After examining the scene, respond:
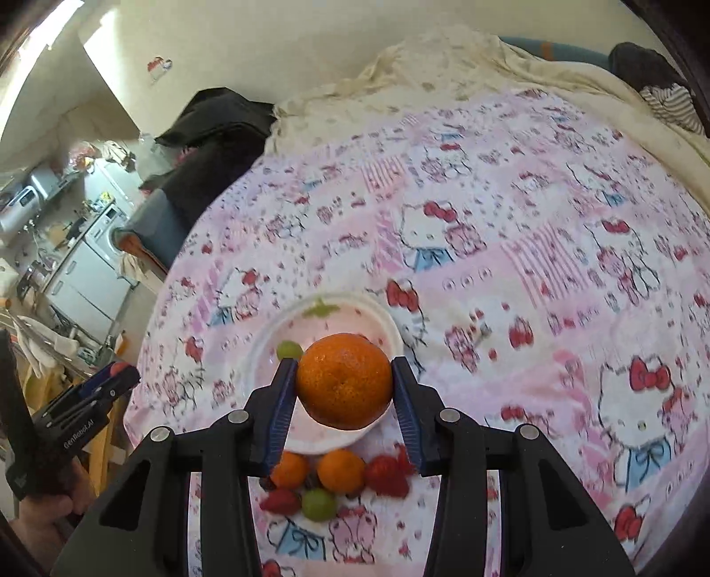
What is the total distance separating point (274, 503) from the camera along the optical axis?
19.4 cm

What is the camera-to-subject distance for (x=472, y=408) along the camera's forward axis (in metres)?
0.211

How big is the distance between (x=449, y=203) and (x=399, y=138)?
31.8 cm

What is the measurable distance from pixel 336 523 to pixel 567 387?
241 millimetres

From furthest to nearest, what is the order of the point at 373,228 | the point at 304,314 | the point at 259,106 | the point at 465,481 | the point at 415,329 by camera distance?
the point at 259,106, the point at 373,228, the point at 304,314, the point at 415,329, the point at 465,481

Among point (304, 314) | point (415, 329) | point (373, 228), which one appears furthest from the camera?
point (373, 228)

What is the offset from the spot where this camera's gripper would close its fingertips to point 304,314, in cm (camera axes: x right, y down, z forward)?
(-5.3, -1.1, 22.7)

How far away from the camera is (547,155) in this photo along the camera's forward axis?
345 millimetres

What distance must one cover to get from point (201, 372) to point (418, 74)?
1.310 meters

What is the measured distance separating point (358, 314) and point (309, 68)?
1.466m

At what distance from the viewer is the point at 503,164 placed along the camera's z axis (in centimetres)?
37.6

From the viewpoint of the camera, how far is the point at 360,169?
0.535 metres

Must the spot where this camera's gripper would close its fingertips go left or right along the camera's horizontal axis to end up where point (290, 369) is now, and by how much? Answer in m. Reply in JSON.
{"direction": "left", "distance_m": 0.023}

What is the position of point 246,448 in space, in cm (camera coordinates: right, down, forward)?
(-2.8, 4.4, 6.5)

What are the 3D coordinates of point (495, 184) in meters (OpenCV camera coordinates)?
(0.236, -0.171, 0.353)

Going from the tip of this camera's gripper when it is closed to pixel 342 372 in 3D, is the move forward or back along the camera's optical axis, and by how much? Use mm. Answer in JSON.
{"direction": "back", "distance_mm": 29}

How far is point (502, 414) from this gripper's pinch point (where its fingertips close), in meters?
0.167

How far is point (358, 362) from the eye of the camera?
0.103 m

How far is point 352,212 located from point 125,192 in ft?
9.999

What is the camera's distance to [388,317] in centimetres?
29.3

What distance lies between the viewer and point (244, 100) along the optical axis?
1015 mm

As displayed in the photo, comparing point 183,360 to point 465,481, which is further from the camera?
point 183,360

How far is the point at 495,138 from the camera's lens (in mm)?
431

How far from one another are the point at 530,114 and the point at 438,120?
25.6 cm

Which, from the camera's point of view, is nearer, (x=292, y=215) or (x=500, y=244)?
(x=500, y=244)

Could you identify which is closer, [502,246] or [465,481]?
[465,481]

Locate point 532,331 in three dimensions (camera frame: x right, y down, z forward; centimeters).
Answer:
(18.4, 3.5, 21.9)
